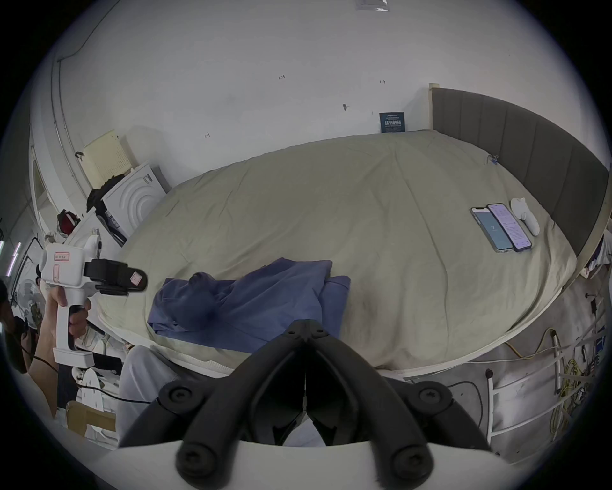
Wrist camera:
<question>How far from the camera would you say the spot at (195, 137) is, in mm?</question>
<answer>In camera coordinates, the spot at (195, 137) has a depth of 1043 mm.</answer>
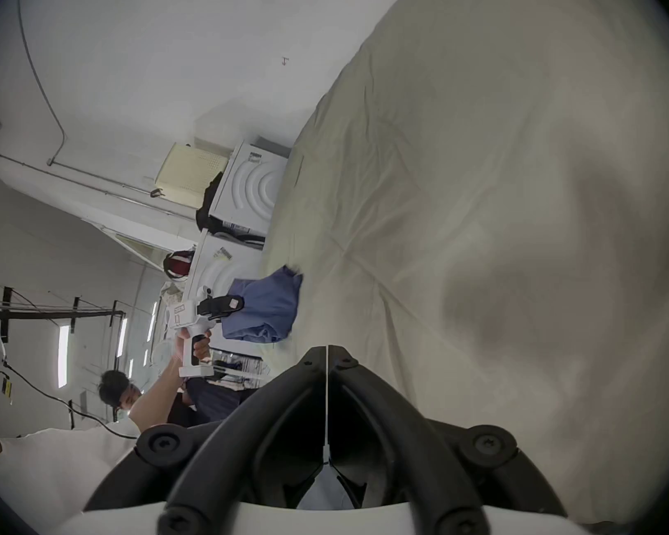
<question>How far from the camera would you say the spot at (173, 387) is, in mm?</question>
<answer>In camera coordinates, the spot at (173, 387) has a depth of 438 mm.</answer>
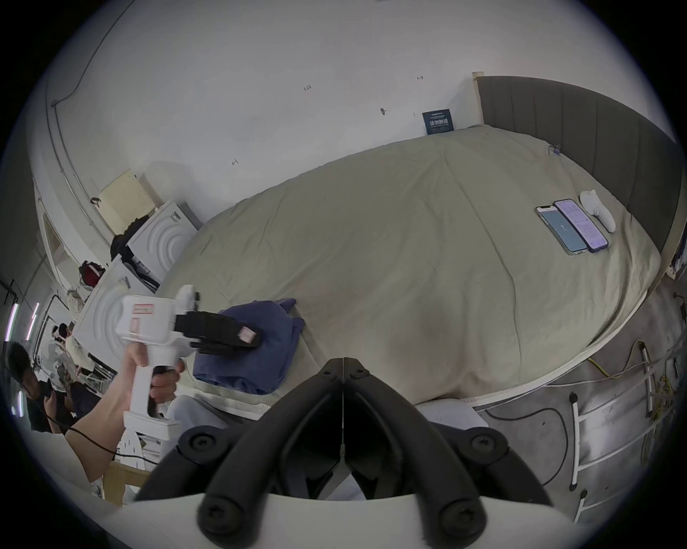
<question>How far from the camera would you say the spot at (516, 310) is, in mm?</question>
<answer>In camera coordinates, the spot at (516, 310) has a depth of 218 mm.</answer>
